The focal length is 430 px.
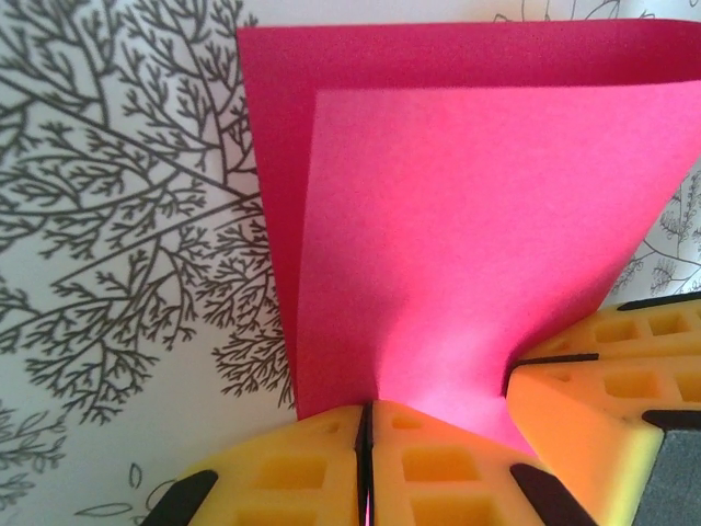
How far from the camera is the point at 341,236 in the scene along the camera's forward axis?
0.232 ft

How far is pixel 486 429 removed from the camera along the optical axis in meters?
0.120

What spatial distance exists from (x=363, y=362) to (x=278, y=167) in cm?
4.3

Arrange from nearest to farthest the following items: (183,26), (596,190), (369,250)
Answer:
(183,26) < (369,250) < (596,190)

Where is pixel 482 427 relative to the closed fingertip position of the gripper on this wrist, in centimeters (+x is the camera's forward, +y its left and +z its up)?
(2.5, -3.4, -1.2)

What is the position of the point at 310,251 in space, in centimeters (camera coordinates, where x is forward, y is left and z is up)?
(6.9, 0.7, 0.2)

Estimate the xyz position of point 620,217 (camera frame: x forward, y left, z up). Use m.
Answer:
(0.109, -0.069, 0.012)

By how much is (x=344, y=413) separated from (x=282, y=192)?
4.5 cm

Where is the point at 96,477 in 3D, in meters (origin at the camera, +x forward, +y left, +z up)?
(0.065, 0.039, -0.033)

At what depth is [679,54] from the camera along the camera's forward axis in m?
0.094

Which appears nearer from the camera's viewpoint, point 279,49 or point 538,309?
point 279,49

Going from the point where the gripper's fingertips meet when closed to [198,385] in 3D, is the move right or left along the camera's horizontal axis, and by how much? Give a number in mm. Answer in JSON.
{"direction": "left", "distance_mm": 27}

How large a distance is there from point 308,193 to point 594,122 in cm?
6.5

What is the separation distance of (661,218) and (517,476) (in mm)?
116

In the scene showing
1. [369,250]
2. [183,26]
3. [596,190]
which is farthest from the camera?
[596,190]

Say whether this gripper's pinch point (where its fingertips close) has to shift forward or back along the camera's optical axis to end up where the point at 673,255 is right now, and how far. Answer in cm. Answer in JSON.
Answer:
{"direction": "forward", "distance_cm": 5.8}

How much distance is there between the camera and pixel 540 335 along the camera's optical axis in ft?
0.382

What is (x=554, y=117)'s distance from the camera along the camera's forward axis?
0.082m

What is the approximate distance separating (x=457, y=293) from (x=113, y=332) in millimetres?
64

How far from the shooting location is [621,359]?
101 mm

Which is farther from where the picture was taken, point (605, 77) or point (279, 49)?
point (605, 77)

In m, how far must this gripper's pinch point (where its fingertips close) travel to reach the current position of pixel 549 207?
0.062

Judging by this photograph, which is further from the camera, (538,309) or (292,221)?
(538,309)

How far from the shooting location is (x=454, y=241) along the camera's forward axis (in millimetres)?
84

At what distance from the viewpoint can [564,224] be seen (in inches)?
3.93

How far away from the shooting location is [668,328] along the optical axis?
112 millimetres

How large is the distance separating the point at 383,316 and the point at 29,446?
0.058 metres
